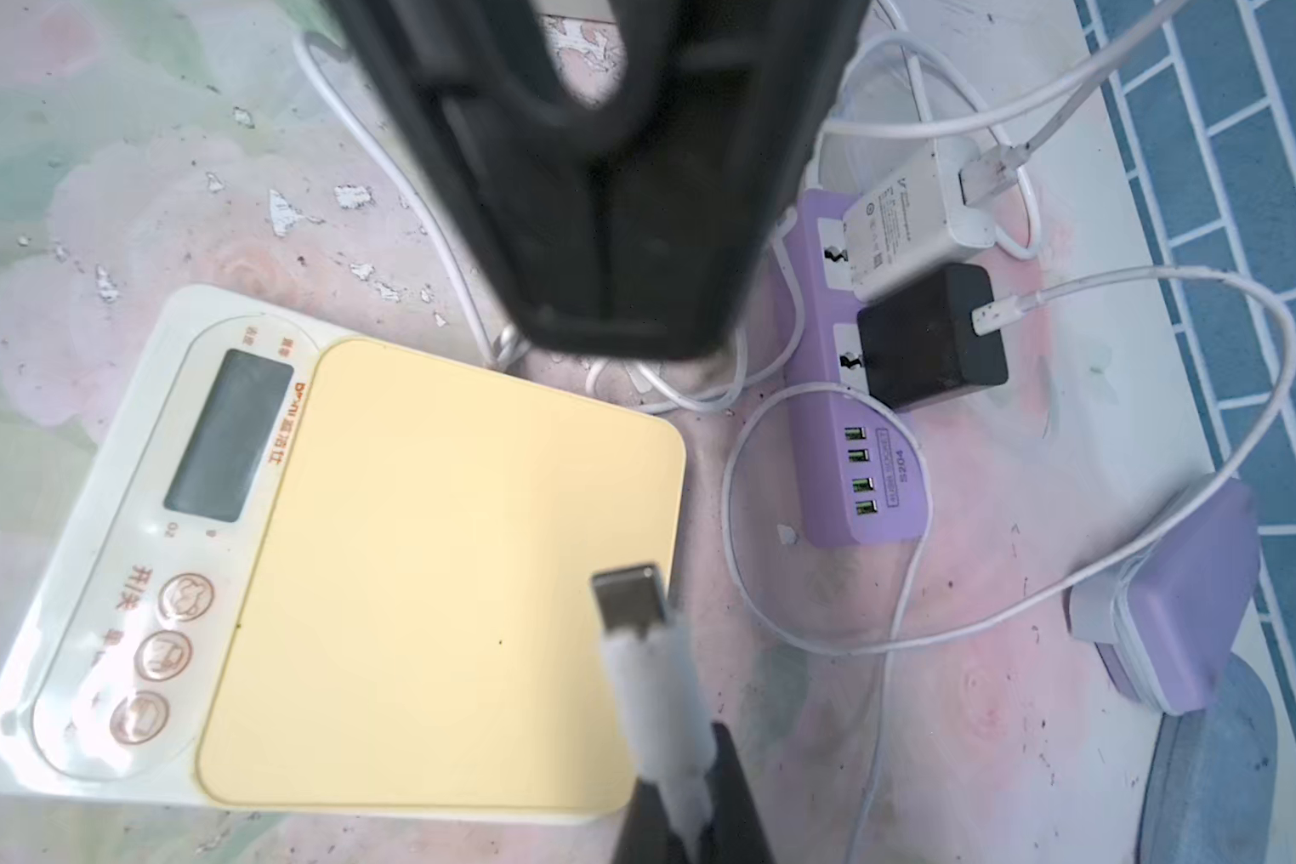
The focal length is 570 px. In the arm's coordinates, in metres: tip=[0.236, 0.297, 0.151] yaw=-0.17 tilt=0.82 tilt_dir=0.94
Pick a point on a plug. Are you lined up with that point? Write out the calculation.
Plug: at (628, 595)
Spot straight below the gripper: (537, 663)
Error right in the picture ≈ -0.015 m, after correcting for the viewing angle (in raw pixels, the point is right of the landing spot)
Error up in the picture ≈ 0.024 m
Picture right, in the arm's axes = (cos(yaw), sin(yaw)) = (cos(-0.17), sin(-0.17)) = (0.986, -0.169)
Picture up, in the arm's axes = (-sin(yaw), cos(yaw)) = (0.169, 0.986)
Move = error right × picture right + error up × picture up = -0.015 × (0.986, -0.169) + 0.024 × (0.169, 0.986) = (-0.011, 0.026) m
Target = tip + move = (0.236, 0.297) + (-0.011, 0.026) = (0.225, 0.323) m
Distance to move = √((-0.011)² + 0.026²) = 0.028 m
Lined up (within 0.02 m)? 0.028 ≥ 0.02, so no
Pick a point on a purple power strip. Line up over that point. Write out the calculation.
Purple power strip: at (857, 459)
Spot straight below the gripper: (537, 663)
Error right in the picture ≈ 0.142 m
Error up in the picture ≈ 0.077 m
Picture right, in the arm's axes = (cos(yaw), sin(yaw)) = (cos(-0.17), sin(-0.17)) = (0.986, -0.169)
Picture up, in the arm's axes = (-sin(yaw), cos(yaw)) = (0.169, 0.986)
Move = error right × picture right + error up × picture up = 0.142 × (0.986, -0.169) + 0.077 × (0.169, 0.986) = (0.153, 0.052) m
Target = tip + move = (0.236, 0.297) + (0.153, 0.052) = (0.389, 0.349) m
Distance to move = √(0.153² + 0.052²) = 0.162 m
Lined up already (within 0.02 m)? 0.162 ≥ 0.02, so no
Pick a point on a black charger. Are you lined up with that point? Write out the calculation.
Black charger: at (934, 336)
Spot straight below the gripper: (537, 663)
Error right in the picture ≈ 0.144 m
Error up in the picture ≈ 0.117 m
Picture right, in the arm's axes = (cos(yaw), sin(yaw)) = (cos(-0.17), sin(-0.17)) = (0.986, -0.169)
Picture up, in the arm's axes = (-sin(yaw), cos(yaw)) = (0.169, 0.986)
Move = error right × picture right + error up × picture up = 0.144 × (0.986, -0.169) + 0.117 × (0.169, 0.986) = (0.162, 0.091) m
Target = tip + move = (0.236, 0.297) + (0.162, 0.091) = (0.398, 0.388) m
Distance to move = √(0.162² + 0.091²) = 0.186 m
Lined up (within 0.02 m)? 0.186 ≥ 0.02, so no
